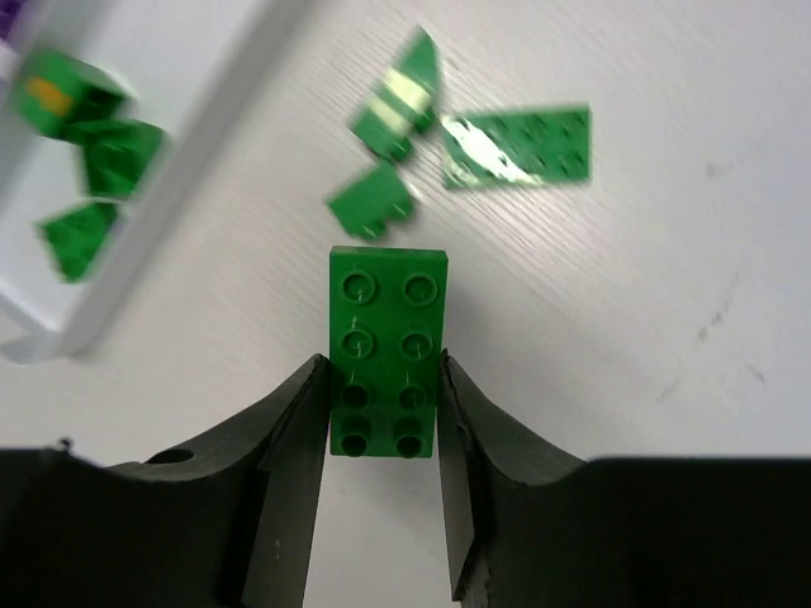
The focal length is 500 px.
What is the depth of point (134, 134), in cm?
21.8
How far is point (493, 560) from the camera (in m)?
0.064
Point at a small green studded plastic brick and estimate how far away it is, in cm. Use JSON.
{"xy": [387, 291], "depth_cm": 13.8}
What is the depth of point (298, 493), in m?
0.102
